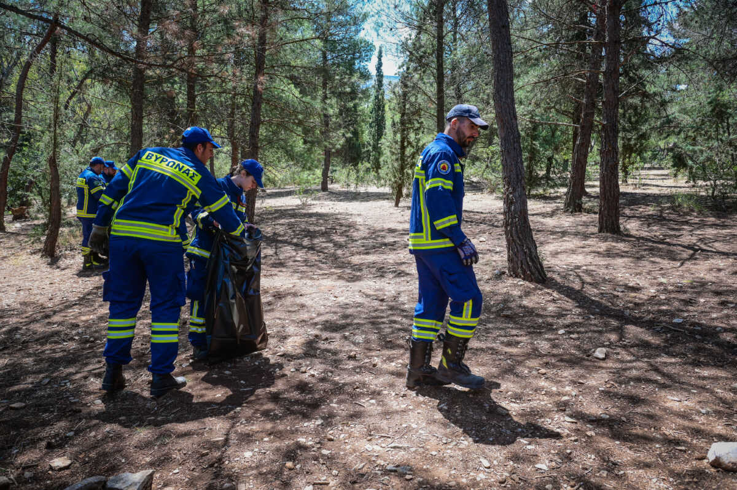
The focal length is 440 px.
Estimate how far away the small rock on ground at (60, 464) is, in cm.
255.9
